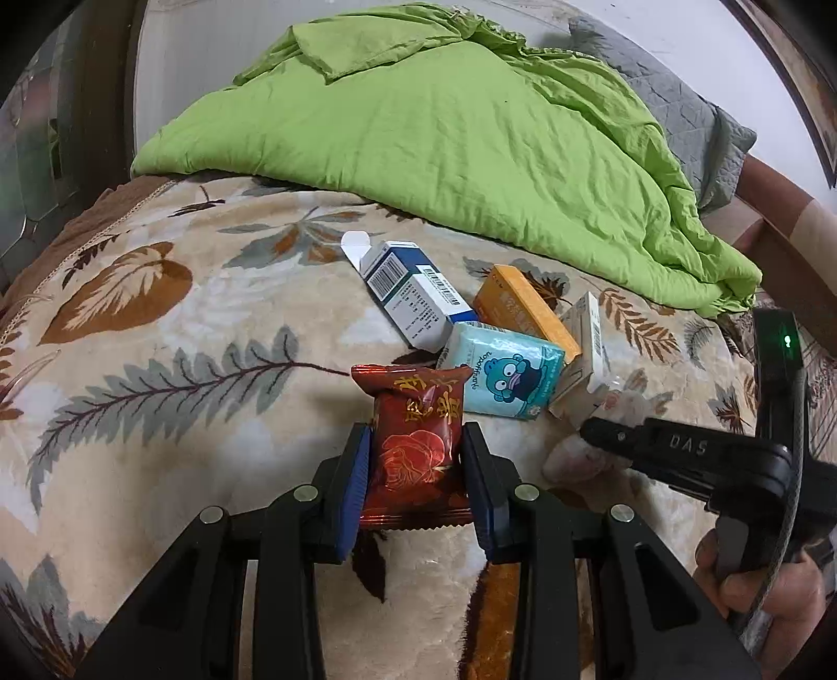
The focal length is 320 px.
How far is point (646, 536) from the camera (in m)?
0.05
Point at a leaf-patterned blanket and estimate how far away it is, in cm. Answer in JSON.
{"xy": [156, 366], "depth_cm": 16.0}
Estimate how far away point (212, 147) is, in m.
0.31
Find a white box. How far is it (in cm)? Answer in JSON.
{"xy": [585, 350], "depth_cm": 20.6}
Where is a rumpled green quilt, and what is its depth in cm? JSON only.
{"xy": [444, 132], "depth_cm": 36.9}
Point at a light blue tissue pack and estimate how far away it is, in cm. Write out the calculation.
Location: (502, 376)
Edges: (486, 415), (510, 330)
Apparent size = √((510 - 486)² + (415 - 330)²) = 88 px
Physical size ≈ 5.5 cm
Depth = focal length · physical size / apparent size = 320 · 5.5 / 88 = 20.0 cm
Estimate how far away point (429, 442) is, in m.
0.11
